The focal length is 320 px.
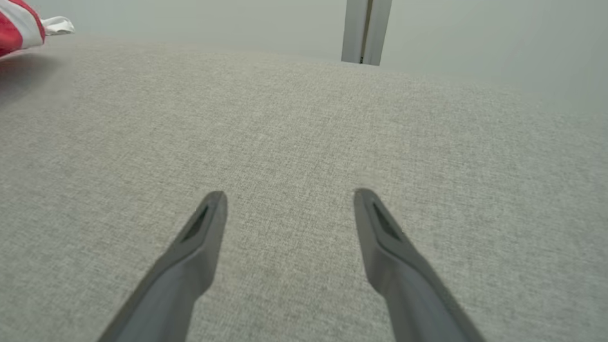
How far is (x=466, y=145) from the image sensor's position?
212mm

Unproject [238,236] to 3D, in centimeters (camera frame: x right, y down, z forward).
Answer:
(-3.1, 3.1, 14.8)

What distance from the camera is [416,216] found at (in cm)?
16.3

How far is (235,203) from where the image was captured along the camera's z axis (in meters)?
0.164

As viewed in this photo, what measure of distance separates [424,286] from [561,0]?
61.2 cm

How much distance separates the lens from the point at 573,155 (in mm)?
210

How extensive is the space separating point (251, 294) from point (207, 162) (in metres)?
0.088

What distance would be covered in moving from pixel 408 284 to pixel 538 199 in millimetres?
144

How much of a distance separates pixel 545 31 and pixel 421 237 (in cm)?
54.6

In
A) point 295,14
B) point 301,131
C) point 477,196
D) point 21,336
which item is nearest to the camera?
point 21,336

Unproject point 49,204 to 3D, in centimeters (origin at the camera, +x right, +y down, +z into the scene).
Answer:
(-13.8, 1.8, 16.0)

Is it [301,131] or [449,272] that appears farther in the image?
[301,131]

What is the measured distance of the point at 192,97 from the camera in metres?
0.249

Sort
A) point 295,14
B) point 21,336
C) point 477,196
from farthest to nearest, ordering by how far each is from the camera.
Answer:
point 295,14 > point 477,196 > point 21,336

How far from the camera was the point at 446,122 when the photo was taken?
23.4 cm

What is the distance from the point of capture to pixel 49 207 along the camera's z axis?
159 mm

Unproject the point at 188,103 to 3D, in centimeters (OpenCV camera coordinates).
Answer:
(-8.9, -5.2, 24.0)

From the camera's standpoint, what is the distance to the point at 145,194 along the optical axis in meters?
0.167

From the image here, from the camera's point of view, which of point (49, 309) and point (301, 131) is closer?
point (49, 309)

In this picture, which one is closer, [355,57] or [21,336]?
[21,336]

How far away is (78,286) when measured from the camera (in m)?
0.128

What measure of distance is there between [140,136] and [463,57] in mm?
562

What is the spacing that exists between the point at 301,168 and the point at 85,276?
0.119 metres
